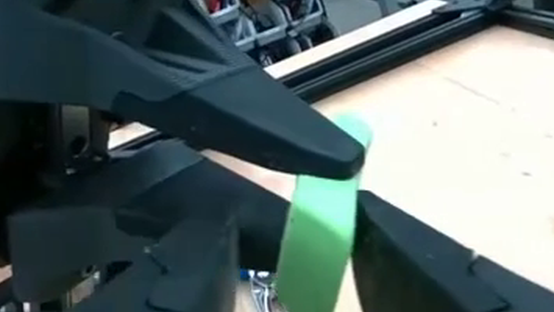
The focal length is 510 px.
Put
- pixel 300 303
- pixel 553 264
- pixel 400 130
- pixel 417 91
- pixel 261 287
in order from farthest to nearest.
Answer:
pixel 417 91, pixel 400 130, pixel 261 287, pixel 553 264, pixel 300 303

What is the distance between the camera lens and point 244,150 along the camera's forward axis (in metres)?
0.099

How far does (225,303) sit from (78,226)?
0.051 m

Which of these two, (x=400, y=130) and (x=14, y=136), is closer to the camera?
(x=14, y=136)

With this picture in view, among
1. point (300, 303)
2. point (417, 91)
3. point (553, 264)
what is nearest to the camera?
point (300, 303)

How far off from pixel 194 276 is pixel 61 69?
57 mm

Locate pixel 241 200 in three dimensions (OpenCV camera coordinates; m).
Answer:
(-0.009, 0.010, 0.120)

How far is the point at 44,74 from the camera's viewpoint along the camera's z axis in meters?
0.100

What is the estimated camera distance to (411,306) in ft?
0.256

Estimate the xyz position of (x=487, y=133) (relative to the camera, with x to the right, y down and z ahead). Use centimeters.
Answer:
(17.7, -2.0, 43.8)

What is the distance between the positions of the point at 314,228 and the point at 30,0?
0.070 metres

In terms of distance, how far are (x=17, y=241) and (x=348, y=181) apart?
3.07 inches

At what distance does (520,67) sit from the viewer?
1.690 ft

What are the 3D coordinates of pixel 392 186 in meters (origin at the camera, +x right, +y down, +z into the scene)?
(0.092, 0.024, 0.418)

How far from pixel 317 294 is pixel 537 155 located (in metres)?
0.358

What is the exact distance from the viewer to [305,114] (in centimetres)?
10.3

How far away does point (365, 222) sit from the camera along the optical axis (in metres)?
0.094

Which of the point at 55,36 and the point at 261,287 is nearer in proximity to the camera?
the point at 55,36

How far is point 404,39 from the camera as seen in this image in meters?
0.629

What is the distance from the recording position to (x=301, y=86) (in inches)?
23.66

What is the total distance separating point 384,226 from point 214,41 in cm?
6.0

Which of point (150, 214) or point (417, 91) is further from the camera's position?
point (417, 91)

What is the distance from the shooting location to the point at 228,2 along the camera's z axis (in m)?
2.081
